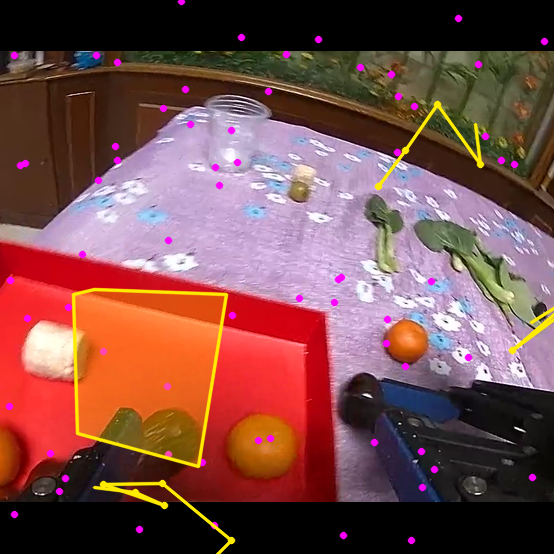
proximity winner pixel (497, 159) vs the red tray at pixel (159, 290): The red tray at pixel (159, 290).
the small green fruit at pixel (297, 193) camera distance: 395 millimeters.
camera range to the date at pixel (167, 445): 141 millimeters.
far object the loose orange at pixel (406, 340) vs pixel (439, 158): Pixel (439, 158).
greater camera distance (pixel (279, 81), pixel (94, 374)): Pixel (279, 81).
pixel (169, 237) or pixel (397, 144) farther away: Pixel (397, 144).
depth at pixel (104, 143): 1261 millimeters.
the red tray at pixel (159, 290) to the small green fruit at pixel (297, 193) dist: 232 millimeters.
